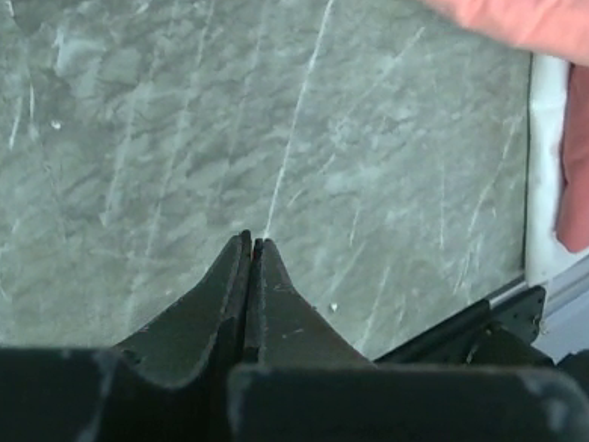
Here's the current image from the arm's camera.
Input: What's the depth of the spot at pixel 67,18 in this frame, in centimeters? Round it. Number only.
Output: 26
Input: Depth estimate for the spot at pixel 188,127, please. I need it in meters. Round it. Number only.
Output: 0.32
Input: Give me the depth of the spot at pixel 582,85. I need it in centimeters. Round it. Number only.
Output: 46
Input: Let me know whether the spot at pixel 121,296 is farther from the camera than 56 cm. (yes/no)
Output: no
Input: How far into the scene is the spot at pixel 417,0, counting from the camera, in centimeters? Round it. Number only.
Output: 38
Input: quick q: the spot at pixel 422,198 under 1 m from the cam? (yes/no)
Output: yes
